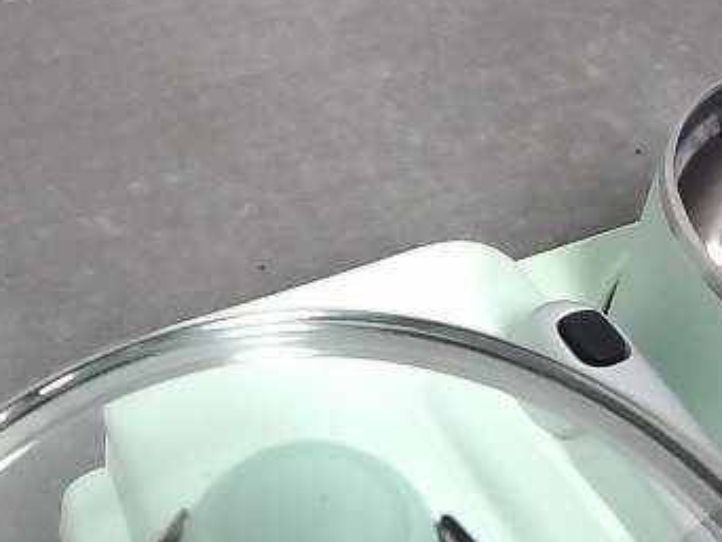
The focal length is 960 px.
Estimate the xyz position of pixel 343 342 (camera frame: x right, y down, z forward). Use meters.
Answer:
(-0.003, 0.014, 0.186)

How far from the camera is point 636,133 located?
556 millimetres

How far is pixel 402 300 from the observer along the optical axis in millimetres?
346

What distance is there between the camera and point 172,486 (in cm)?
17.3

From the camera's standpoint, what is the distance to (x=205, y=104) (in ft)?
1.823

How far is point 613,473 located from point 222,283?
317mm

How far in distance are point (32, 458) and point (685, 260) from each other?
216 mm

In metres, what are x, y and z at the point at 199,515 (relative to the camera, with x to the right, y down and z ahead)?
(-0.018, 0.028, 0.106)

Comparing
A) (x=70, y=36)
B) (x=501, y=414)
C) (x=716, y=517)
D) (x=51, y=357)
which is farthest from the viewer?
(x=70, y=36)

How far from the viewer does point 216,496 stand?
0.107 metres

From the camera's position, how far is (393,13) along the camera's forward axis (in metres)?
0.624

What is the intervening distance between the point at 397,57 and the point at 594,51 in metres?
0.121

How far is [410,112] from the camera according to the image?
55.9 centimetres

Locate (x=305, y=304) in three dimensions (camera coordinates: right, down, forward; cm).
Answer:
(-2.0, 1.2, 34.3)

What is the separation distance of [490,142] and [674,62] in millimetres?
142

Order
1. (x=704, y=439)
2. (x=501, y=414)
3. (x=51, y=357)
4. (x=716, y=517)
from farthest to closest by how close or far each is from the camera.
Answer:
(x=51, y=357) → (x=704, y=439) → (x=501, y=414) → (x=716, y=517)

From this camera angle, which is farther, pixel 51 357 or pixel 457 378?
pixel 51 357

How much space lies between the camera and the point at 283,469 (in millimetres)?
111

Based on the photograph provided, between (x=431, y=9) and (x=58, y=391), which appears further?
(x=431, y=9)

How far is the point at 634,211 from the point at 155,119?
10.52 inches

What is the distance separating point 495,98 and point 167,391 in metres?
0.429

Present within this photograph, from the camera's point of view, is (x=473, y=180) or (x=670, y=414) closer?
(x=670, y=414)

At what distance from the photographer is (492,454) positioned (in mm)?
180
